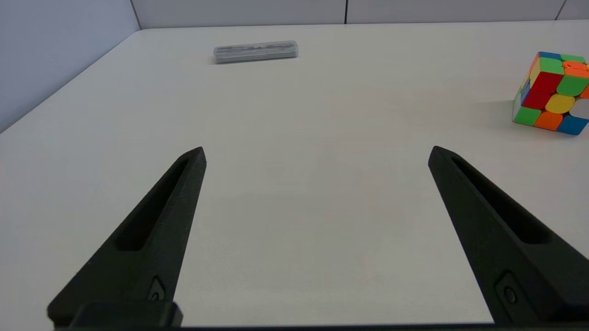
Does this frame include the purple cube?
No.

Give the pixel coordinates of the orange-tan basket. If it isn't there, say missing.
missing

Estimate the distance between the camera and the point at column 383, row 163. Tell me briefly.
Roughly 26.6 cm from the viewpoint.

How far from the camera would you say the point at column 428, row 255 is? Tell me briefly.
19.6 cm or so.

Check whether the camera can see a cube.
Yes.

